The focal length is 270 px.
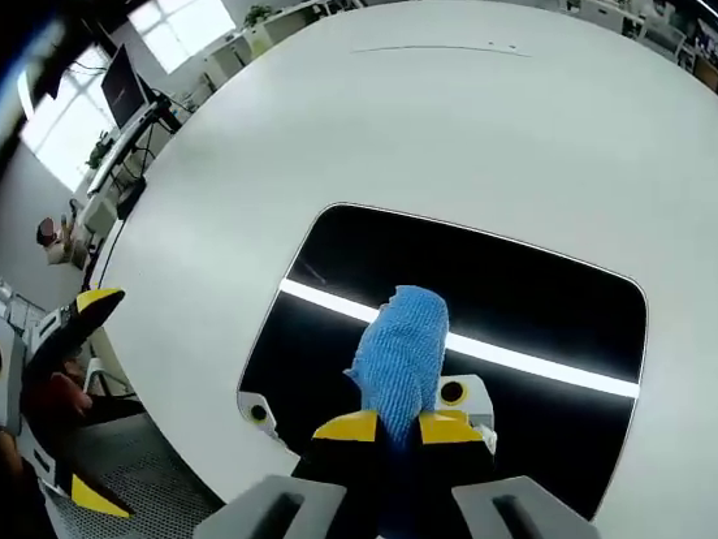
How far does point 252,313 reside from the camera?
0.182 meters

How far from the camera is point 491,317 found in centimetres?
12.9

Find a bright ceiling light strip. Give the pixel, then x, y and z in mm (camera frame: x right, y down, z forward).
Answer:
(524,363), at (82, 46, 113)

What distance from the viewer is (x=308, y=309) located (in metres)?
0.164

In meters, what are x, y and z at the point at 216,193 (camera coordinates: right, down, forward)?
(-0.161, -0.087, 0.271)

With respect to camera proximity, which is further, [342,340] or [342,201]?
[342,201]

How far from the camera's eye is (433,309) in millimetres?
115

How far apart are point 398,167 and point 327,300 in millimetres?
114

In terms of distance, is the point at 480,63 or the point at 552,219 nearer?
the point at 552,219

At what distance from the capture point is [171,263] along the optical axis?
25.0 centimetres

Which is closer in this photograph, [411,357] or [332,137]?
[411,357]

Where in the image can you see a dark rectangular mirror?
(498, 300)

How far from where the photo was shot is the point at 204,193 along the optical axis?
28.3 cm

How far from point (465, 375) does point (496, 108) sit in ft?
0.776

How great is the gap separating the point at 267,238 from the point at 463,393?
175 millimetres

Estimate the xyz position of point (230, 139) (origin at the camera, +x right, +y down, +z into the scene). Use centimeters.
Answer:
(-18.4, -18.5, 32.8)

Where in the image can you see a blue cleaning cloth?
(401, 350)

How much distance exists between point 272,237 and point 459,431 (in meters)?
0.184

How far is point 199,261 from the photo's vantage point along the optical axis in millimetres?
229

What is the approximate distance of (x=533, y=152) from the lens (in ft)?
0.559
